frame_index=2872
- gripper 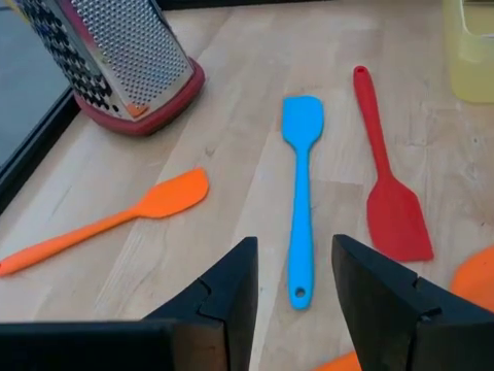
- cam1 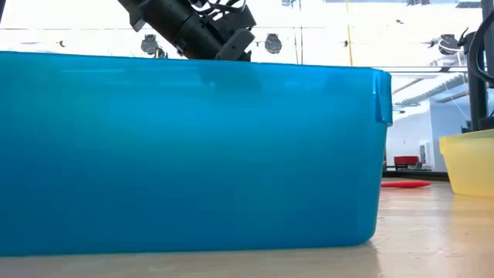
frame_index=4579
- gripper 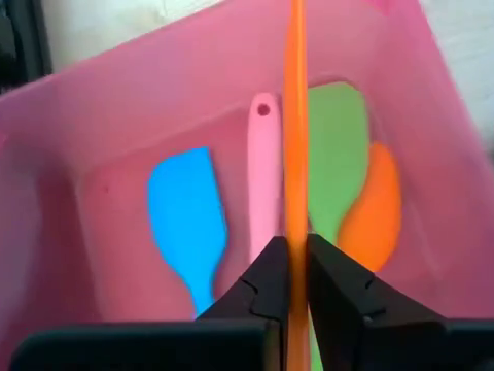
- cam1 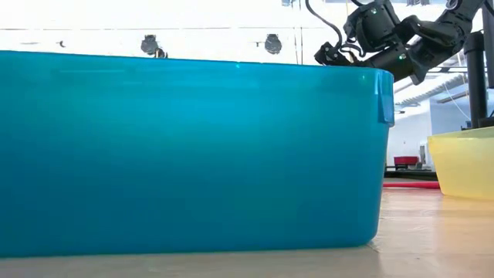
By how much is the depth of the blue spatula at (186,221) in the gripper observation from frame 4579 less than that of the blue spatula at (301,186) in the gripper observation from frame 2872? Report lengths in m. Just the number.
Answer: 0.082
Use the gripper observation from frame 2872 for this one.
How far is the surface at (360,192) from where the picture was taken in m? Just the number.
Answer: 0.265
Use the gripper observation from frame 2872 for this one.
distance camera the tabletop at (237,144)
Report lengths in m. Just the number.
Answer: 0.327
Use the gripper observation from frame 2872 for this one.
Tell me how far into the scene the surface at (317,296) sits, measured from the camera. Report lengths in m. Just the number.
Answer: 0.228
